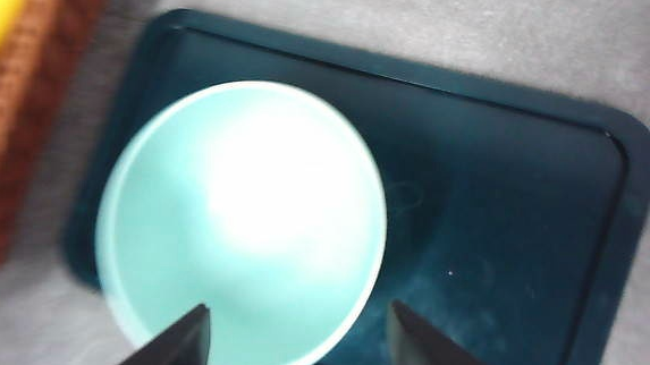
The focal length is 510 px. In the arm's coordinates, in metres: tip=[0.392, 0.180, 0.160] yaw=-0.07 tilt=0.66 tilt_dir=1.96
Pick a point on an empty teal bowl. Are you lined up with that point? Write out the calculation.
Empty teal bowl: at (243, 226)
Where the gripper would land, going straight down: (357, 315)
Error right in the image ≈ -0.066 m
Error up in the image ≈ 0.042 m
Image right, in the arm's axes = (cos(yaw), sin(yaw)) = (cos(-0.07), sin(-0.07)) = (0.998, -0.070)
Image up, in the arm's axes = (-sin(yaw), cos(yaw)) = (0.070, 0.998)
Move = error right × image right + error up × image up = -0.066 × (0.998, -0.070) + 0.042 × (0.070, 0.998) = (-0.063, 0.047) m
Goal = tip + move = (0.392, 0.180) + (-0.063, 0.047) = (0.329, 0.227) m
Length of the move = √((-0.063)² + 0.047²) = 0.079 m
Lined up (within 0.02 m)? 0.079 ≥ 0.02, so no
